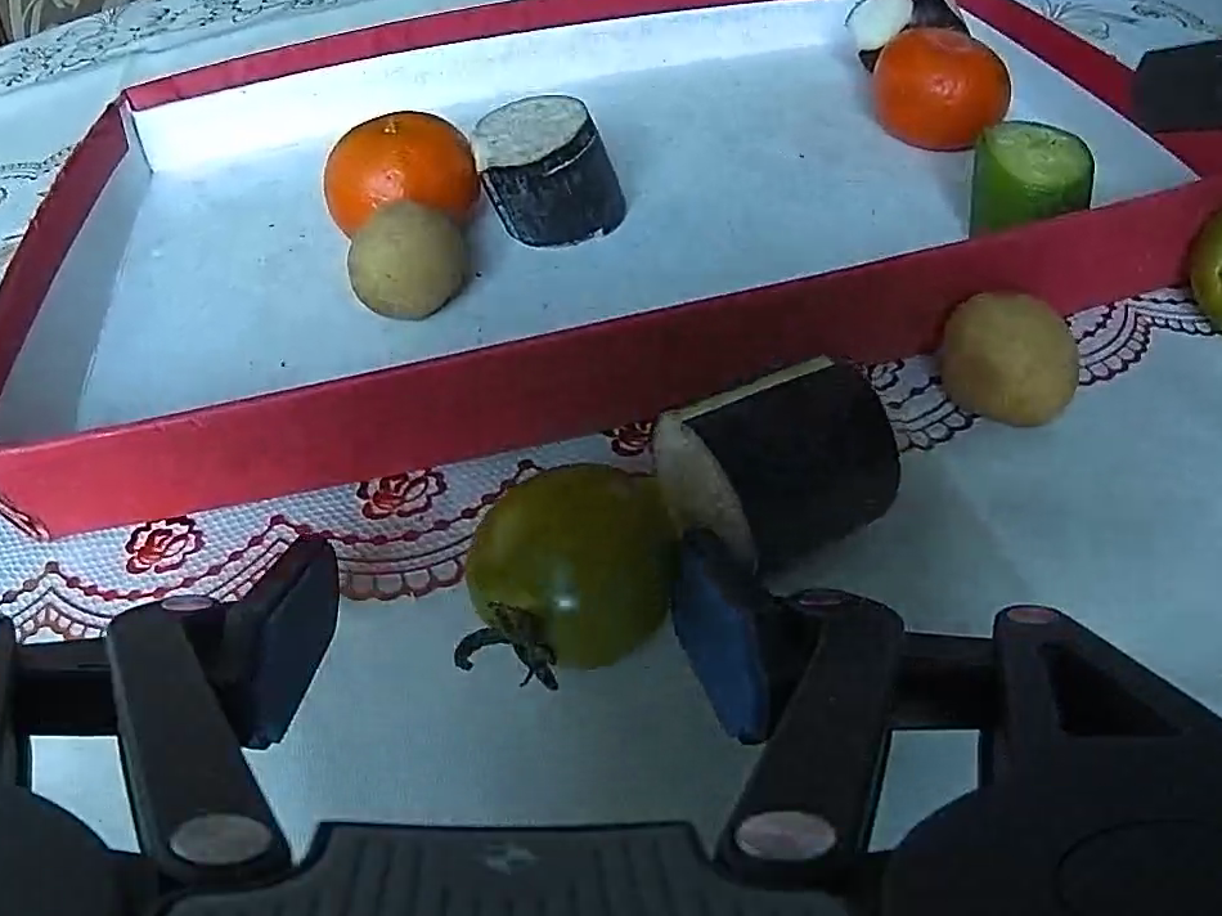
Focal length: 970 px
Q: Within the camera frame, is the small tan fruit at 404,266 situated up or down from the green tomato at 569,562? Format: JSON
A: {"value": "up"}
Q: Is the dark cut cylinder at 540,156 under 1.9 centimeters across? Format: JSON
A: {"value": false}
Q: Seen from the camera, does the small tan fruit at 404,266 appear farther or closer than the green tomato at 569,562? Format: JSON
A: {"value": "farther"}
Q: Tell me if the dark cut cylinder is up or down from the green tomato at 569,562 in this photo. Format: JSON
A: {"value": "up"}
Q: The dark cut cylinder is fixed in place. Closer to the camera or farther from it: which way does the green tomato at 569,562 have to go to reach it? Format: JSON
A: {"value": "farther"}
Q: Is the small tan fruit at 404,266 too wide for a 5 centimeters grip? Format: JSON
A: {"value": false}
